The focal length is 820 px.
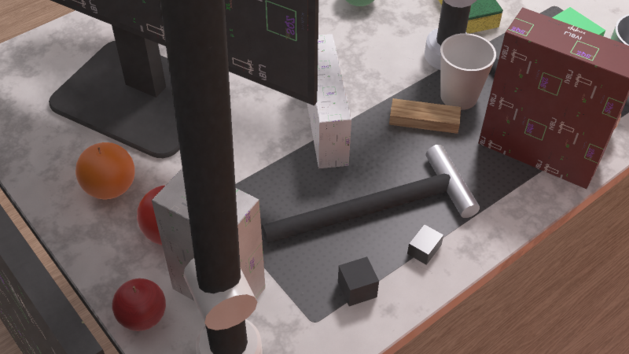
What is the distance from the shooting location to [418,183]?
107.6 centimetres

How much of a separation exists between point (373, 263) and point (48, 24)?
0.67 metres

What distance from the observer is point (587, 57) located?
97.1 centimetres

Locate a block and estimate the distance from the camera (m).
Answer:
(358, 281), 0.965 m

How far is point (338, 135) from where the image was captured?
107.7 cm

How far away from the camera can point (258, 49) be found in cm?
99.3

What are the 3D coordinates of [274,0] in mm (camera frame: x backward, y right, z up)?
(-920, -45, 198)

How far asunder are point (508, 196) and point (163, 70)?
51.9cm

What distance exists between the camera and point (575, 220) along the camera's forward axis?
6.076 feet

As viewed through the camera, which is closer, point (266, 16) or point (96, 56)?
point (266, 16)

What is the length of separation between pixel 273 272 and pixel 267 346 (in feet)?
0.33

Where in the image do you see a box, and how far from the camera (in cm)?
(330, 109), 106.7 cm

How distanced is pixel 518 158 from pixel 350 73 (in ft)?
0.94

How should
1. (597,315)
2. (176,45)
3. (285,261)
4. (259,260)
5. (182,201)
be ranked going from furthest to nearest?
(597,315) > (285,261) > (259,260) > (182,201) > (176,45)

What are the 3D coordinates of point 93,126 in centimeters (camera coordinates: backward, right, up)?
(-115.9, -31.1, 7.2)

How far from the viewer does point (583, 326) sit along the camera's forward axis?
167.8 centimetres

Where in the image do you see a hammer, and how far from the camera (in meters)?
[383,200], 1.060 meters

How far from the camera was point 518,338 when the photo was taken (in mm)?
1660

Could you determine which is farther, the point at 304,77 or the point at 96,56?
the point at 96,56

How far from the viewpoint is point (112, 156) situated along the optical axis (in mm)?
1048
